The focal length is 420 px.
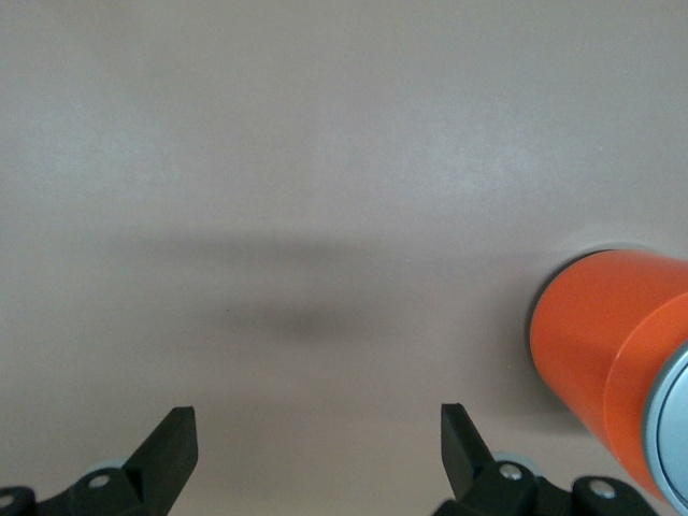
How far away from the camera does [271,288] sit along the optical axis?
0.480 meters

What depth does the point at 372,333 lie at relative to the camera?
0.476 meters

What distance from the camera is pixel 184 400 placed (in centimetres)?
51.2

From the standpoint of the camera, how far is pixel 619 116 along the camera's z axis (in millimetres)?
416

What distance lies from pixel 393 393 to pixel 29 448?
48.7 centimetres

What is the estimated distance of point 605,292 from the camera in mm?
342

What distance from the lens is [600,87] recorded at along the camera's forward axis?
0.414m

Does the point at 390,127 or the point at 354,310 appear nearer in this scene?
the point at 390,127

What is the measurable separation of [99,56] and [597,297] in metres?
0.563

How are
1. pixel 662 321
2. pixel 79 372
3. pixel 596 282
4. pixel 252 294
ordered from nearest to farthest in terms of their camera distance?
pixel 662 321 < pixel 596 282 < pixel 252 294 < pixel 79 372

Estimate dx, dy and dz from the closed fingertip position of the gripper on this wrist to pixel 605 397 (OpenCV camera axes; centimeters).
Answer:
(19.6, 3.9, 13.1)

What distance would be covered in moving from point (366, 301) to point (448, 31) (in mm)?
296

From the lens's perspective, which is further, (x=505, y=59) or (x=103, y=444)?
(x=103, y=444)

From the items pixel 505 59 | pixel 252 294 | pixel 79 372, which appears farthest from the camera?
pixel 79 372

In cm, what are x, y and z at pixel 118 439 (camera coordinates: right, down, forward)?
(-29.3, 23.1, 53.0)

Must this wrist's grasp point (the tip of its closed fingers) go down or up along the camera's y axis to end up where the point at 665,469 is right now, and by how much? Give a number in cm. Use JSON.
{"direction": "down", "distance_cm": 7.4}

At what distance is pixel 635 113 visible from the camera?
41.4 centimetres

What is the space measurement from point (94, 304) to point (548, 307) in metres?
0.519

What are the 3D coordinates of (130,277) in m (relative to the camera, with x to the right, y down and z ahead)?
(-0.259, 0.022, 0.496)

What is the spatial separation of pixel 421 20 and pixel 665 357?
1.206 feet

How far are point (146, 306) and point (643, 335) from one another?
1.620 feet

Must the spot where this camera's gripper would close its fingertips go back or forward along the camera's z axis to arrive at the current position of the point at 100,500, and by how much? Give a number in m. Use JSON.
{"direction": "back", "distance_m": 0.067}

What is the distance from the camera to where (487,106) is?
0.427 meters

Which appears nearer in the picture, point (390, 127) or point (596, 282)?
point (596, 282)

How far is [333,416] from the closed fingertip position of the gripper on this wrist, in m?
0.355

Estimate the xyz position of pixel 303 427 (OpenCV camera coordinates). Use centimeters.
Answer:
(-5.2, 20.3, 50.1)

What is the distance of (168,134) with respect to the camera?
46.5cm
